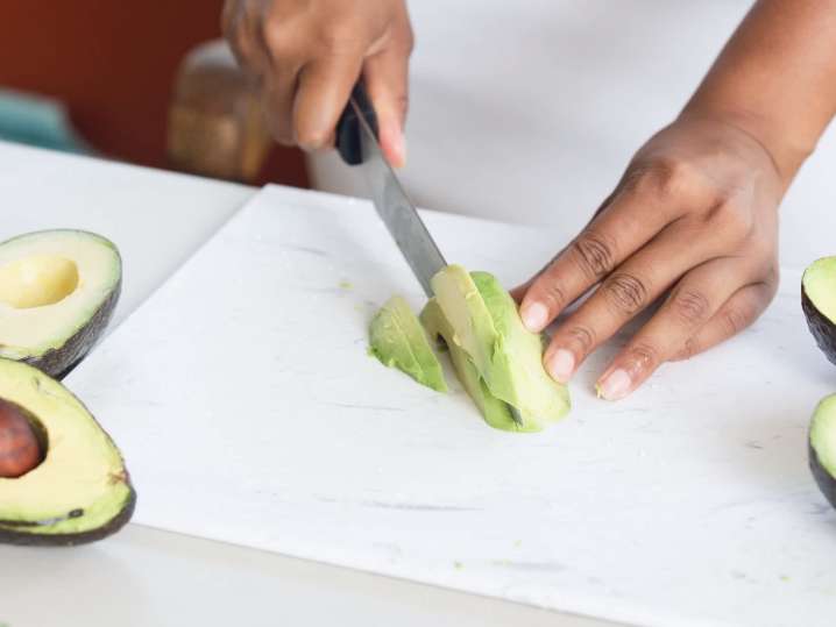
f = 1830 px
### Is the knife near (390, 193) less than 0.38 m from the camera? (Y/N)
N

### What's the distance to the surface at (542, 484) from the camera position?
Roughly 0.668 m

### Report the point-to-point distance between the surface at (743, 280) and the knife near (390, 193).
Roughly 0.156 m

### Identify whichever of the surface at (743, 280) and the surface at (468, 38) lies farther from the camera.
The surface at (468, 38)

